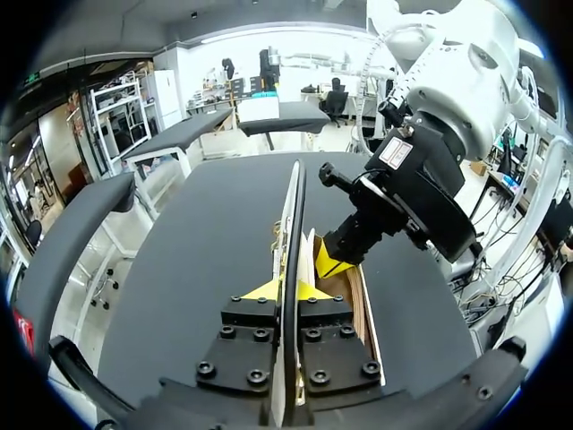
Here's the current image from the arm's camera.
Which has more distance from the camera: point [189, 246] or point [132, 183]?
point [132, 183]
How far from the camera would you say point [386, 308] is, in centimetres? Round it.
around 25 cm
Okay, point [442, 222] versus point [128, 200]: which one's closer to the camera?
point [442, 222]
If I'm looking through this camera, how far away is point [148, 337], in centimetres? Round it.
around 21 cm
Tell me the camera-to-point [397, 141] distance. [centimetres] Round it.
around 13 cm
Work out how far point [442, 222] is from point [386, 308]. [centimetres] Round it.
around 24 cm
